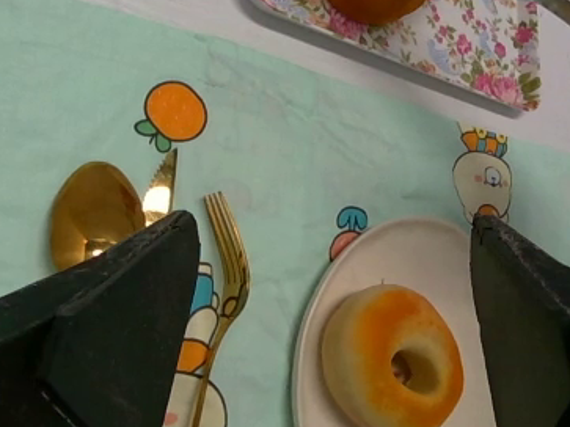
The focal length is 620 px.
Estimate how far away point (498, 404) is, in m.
0.119
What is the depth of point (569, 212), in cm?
56.4
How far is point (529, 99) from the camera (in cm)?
54.3
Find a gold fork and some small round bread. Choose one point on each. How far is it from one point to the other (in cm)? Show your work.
Gold fork: pixel (225, 226), depth ≈ 33.2 cm
Small round bread: pixel (388, 347), depth ≈ 34.2 cm
Gap across the image ≈ 11.2 cm
Depth gap = 34.2 - 33.2 = 1.0 cm
Distance = sqrt(gap across the image^2 + depth gap^2) = sqrt(11.2^2 + 1.0^2) = 11.2 cm
